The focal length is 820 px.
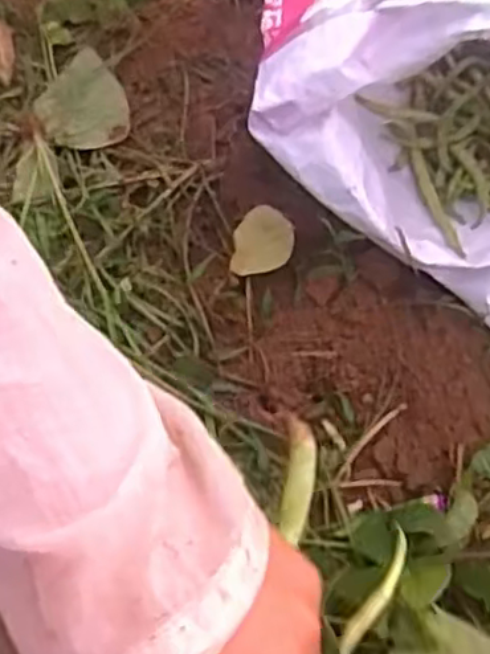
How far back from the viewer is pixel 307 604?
10.42 inches

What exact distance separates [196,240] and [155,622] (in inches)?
22.52

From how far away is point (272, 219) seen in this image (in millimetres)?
763

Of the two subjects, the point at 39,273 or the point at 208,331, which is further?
the point at 208,331

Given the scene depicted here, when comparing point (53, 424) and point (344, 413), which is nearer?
point (53, 424)

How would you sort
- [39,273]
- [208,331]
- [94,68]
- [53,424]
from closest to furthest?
[53,424], [39,273], [208,331], [94,68]

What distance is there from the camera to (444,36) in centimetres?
55.2

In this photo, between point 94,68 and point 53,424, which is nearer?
point 53,424

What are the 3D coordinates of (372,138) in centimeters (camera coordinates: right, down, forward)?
(11.5, -16.9, 75.6)

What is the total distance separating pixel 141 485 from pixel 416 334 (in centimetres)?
50.6

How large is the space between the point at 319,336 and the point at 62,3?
0.476 metres

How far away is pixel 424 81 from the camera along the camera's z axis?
30.63 inches

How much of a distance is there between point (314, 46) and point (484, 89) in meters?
0.234

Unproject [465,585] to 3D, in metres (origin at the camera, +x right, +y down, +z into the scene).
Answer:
(0.167, 0.197, 0.615)

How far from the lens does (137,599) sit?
238 millimetres

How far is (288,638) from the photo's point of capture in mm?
252

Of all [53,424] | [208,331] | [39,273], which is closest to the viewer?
[53,424]

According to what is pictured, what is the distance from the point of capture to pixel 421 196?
2.382 feet

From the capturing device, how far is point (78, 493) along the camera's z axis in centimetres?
24.7

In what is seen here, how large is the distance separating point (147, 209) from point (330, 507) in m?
0.328

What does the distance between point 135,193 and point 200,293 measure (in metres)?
0.120

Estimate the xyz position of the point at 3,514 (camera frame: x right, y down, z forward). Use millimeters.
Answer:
(-73, 57, 245)

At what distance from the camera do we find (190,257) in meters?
0.781
